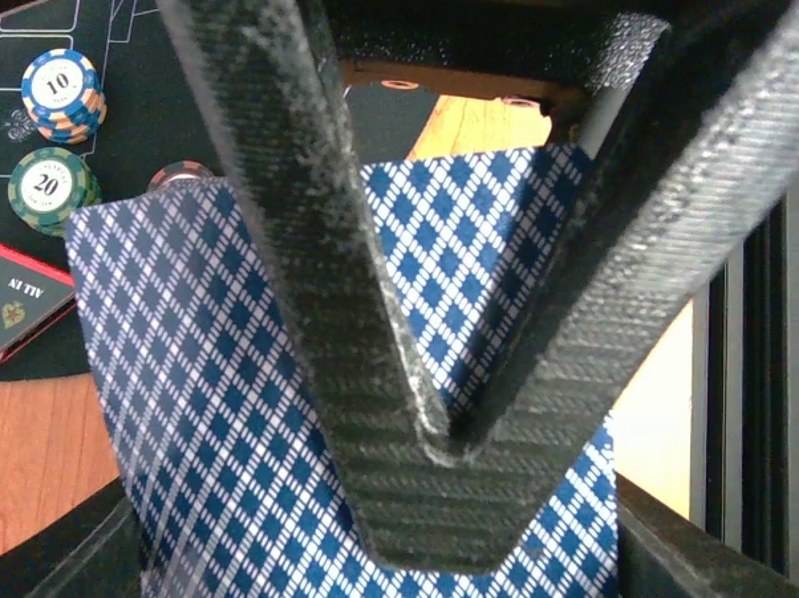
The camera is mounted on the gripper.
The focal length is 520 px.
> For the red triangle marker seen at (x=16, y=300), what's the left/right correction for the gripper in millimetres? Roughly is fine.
Left by 181 millimeters.
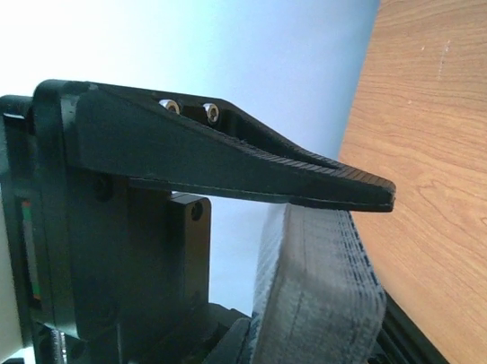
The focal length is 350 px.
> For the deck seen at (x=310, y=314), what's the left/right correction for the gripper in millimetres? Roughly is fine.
Right by 3 millimeters.
